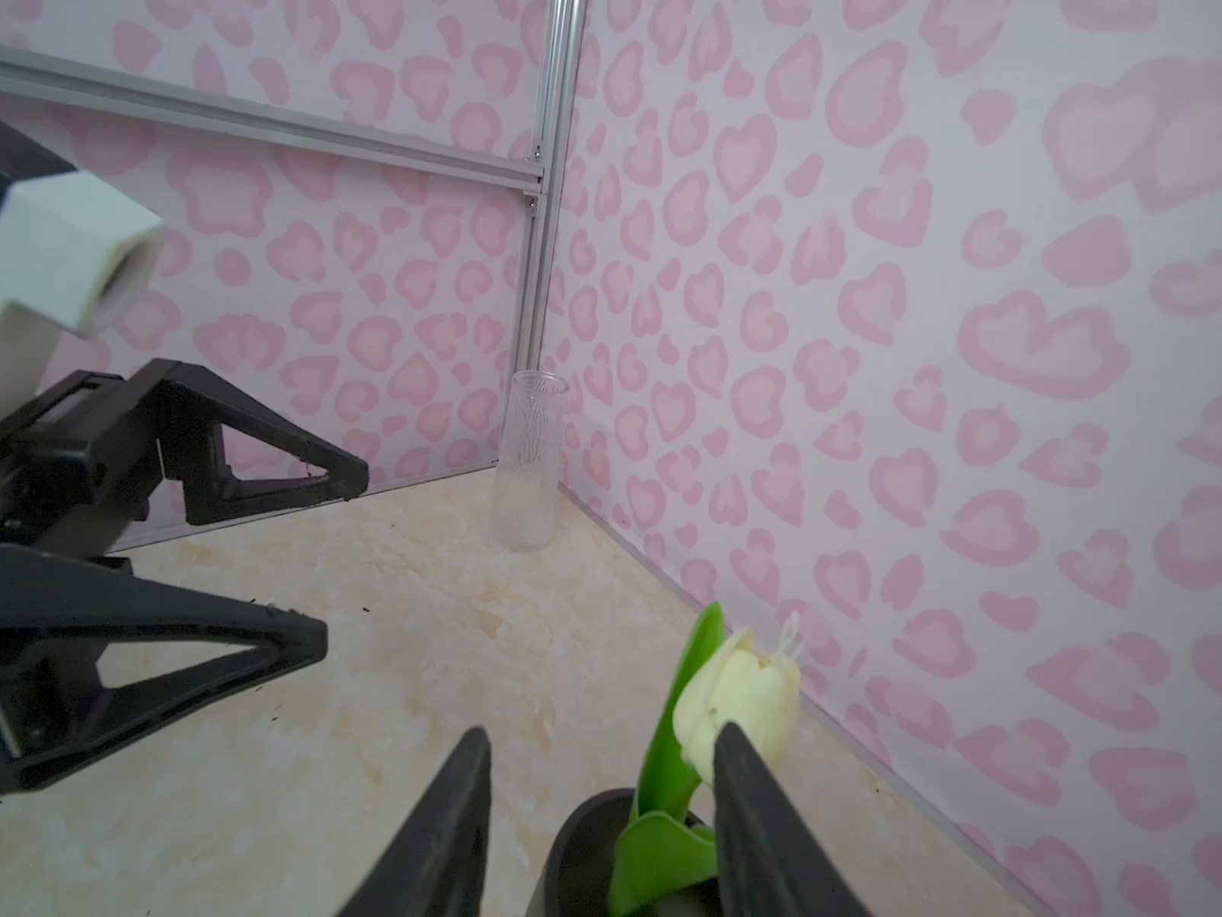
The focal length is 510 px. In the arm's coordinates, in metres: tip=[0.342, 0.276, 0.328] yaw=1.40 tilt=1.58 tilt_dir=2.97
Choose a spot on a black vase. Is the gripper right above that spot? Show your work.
Black vase: at (596, 832)
Going straight down, the gripper lands: below the picture
Gap right in the picture ≈ 0.022 m
Gap up in the picture ≈ 0.055 m
Picture right, in the arm's axes = (cos(yaw), sin(yaw)) = (cos(1.40), sin(1.40)) = (0.170, 0.985)
Picture up, in the arm's axes = (-sin(yaw), cos(yaw)) = (-0.985, 0.170)
Move = gap right * picture right + gap up * picture up = 0.022 * (0.170, 0.985) + 0.055 * (-0.985, 0.170) = (-0.050, 0.031) m
New position = tip + move = (0.342, 0.276) + (-0.050, 0.031) = (0.292, 0.307) m
Length of the move = sqrt((-0.050)^2 + 0.031^2) = 0.059 m
Lined up (within 0.02 m)? 0.059 >= 0.02, so no
